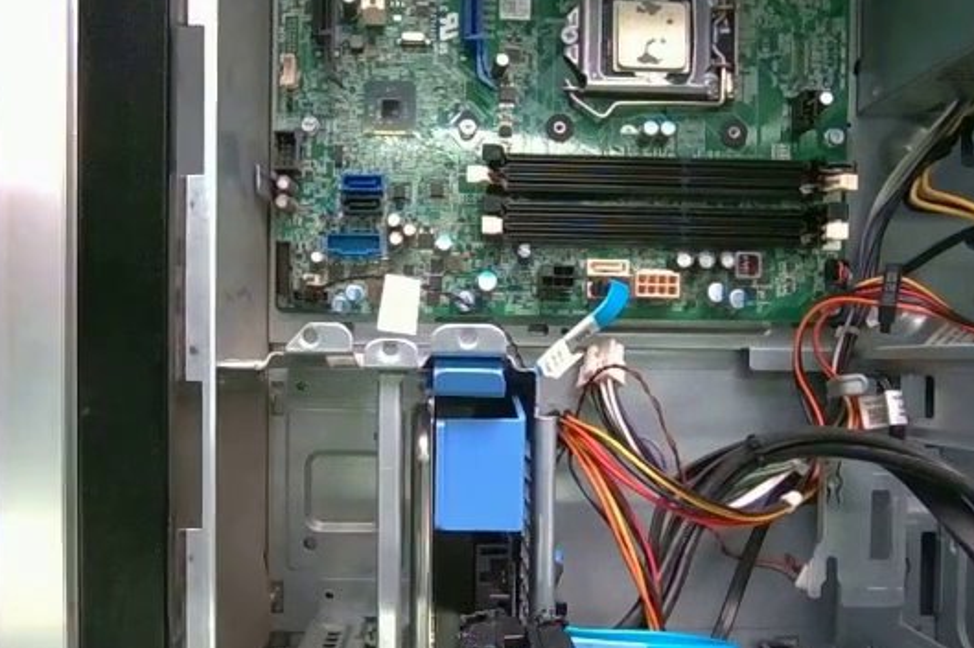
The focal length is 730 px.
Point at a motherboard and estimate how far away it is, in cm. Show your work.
Location: (527, 116)
Opposite edges: (273, 123), (847, 123)
Apparent size = 847 - 273 = 574 px
True size ~ 25.2 cm
Distance = focal length * true size / apparent size = 730 * 25.2 / 574 = 32.0 cm
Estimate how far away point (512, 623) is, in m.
0.163
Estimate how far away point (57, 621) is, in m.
0.330
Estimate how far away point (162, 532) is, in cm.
15.5
